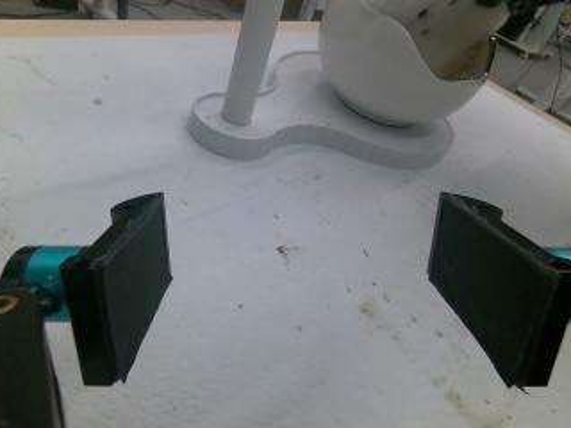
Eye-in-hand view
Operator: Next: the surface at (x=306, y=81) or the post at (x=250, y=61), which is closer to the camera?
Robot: The post at (x=250, y=61) is nearer the lens.
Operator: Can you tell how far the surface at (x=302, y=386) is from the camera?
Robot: Around 15.4 cm.
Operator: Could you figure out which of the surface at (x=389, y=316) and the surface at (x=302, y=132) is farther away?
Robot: Farther: the surface at (x=302, y=132)
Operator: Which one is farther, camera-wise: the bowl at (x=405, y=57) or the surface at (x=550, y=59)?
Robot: The surface at (x=550, y=59) is more distant.
